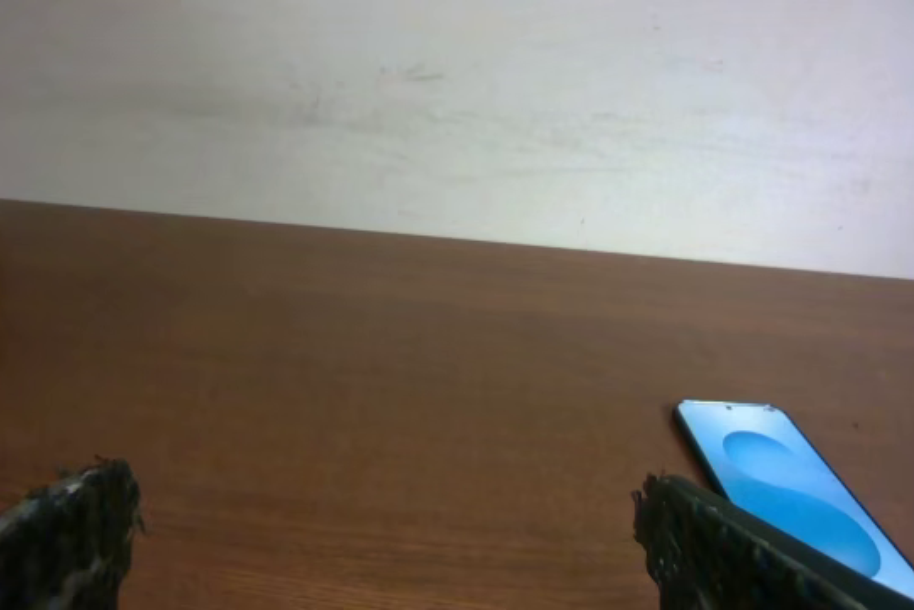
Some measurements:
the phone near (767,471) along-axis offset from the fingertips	17.9 centimeters
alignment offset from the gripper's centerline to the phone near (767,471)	Right: 22.1 centimeters, down: 16.0 centimeters
